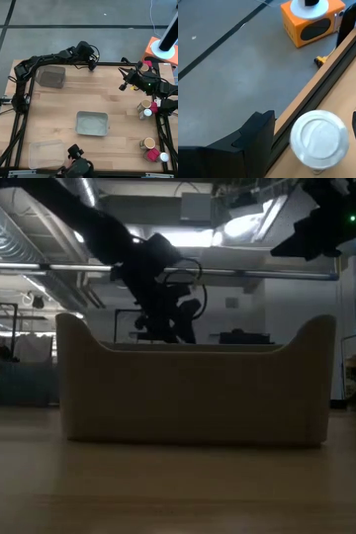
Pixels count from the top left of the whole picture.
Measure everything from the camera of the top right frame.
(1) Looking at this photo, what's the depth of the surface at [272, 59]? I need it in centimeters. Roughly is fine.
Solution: In this image, the depth of the surface at [272, 59] is roughly 139 centimeters.
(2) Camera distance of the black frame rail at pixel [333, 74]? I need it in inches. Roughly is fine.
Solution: Relative to the camera, the black frame rail at pixel [333, 74] sits at a depth of 10 inches.
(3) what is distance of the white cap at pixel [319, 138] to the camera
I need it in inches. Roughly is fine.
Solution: The range from the camera to the white cap at pixel [319, 138] is 5 inches.
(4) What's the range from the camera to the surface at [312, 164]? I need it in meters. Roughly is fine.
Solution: From the lens, the surface at [312, 164] is about 0.11 meters away.
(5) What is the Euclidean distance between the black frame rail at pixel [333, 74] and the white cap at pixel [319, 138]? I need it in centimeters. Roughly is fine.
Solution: The white cap at pixel [319, 138] lies at a distance from the black frame rail at pixel [333, 74] of about 15 centimeters.
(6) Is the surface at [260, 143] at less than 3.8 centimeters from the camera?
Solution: No.
